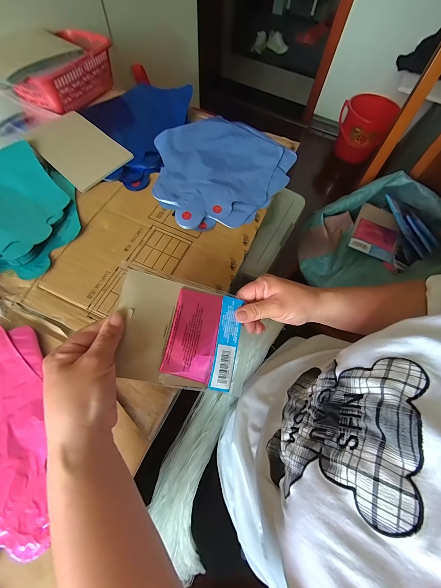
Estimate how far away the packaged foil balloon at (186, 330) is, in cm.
28.4
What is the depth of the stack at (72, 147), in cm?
44.2
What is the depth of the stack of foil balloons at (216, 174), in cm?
45.0
